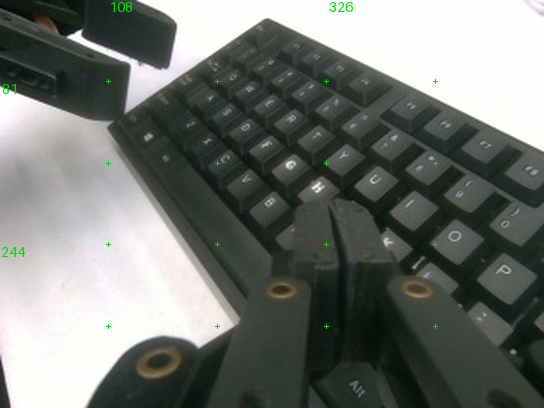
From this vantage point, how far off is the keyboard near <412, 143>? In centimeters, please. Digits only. 15.1
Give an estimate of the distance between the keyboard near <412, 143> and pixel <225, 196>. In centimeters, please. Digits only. 8.5
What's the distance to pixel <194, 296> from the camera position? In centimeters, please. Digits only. 16.3
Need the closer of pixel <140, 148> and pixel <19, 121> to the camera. pixel <140, 148>
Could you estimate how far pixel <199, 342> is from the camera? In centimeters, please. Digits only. 15.0
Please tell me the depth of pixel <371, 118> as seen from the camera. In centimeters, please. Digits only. 16.6
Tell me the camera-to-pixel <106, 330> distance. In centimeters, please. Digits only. 16.5
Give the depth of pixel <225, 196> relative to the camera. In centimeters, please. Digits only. 17.0
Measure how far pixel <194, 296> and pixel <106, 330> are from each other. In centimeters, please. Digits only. 4.2
